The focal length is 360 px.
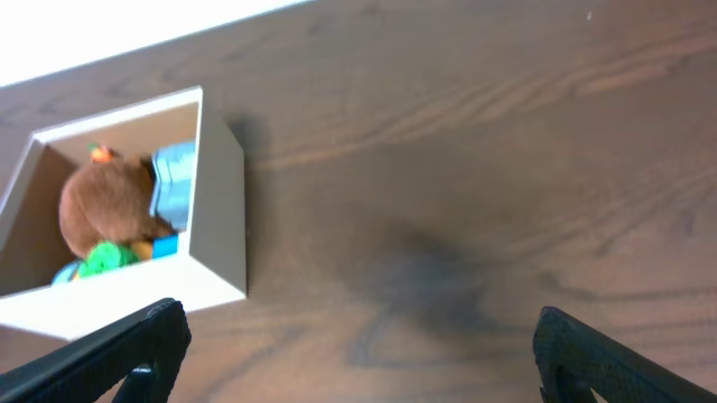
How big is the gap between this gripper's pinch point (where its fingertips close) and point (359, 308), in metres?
0.232

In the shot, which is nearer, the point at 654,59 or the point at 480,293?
the point at 480,293

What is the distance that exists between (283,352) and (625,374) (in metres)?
0.287

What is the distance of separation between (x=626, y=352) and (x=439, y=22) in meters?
0.520

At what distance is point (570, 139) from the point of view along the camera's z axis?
371 millimetres

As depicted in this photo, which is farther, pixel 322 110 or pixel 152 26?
pixel 152 26

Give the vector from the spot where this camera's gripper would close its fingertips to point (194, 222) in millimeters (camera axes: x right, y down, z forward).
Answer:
(-121, -18, 177)

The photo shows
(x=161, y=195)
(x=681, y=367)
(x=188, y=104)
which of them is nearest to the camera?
(x=681, y=367)

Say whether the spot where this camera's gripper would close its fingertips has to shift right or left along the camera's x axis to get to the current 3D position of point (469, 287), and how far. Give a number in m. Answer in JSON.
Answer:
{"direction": "right", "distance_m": 0.099}

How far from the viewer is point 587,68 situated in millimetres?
416

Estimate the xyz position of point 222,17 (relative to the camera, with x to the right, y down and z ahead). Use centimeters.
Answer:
(-21.9, -30.1, 59.5)

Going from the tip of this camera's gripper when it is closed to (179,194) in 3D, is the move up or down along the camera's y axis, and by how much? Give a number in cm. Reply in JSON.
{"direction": "up", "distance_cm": 4.0}

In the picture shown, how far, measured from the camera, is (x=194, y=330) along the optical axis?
1.095 ft

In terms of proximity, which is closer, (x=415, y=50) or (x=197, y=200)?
(x=197, y=200)

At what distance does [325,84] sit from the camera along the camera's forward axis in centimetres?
47.9

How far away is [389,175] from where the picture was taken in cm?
38.7

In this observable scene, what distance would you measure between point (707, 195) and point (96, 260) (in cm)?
53.0

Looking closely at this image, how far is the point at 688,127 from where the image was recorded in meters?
0.355

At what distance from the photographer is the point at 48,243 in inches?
13.74

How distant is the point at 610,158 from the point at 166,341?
0.404 m

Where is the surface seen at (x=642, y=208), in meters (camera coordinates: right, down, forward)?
(0.256, 0.008, 0.321)

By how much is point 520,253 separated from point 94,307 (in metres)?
0.358

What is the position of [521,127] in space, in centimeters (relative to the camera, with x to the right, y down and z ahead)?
(17.9, -7.9, 39.0)

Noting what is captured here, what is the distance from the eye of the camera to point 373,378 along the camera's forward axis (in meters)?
0.288

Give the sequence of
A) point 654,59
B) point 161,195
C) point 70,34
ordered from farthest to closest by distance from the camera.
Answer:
point 70,34 > point 654,59 > point 161,195

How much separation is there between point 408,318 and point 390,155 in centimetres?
17.7

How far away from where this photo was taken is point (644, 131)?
1.185 ft
